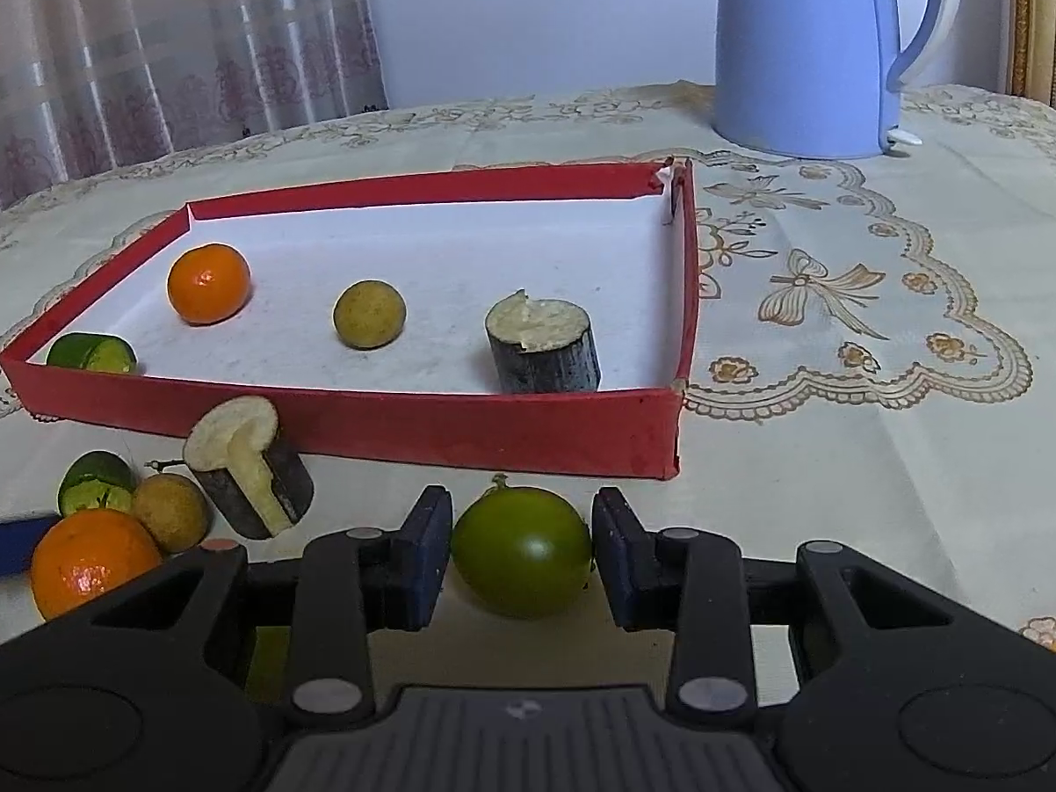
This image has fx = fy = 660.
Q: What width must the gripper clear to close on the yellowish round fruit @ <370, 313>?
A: approx. 1.2in
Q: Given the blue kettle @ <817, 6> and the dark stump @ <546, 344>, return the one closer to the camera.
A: the dark stump
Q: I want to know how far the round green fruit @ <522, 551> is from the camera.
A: approx. 5.2in
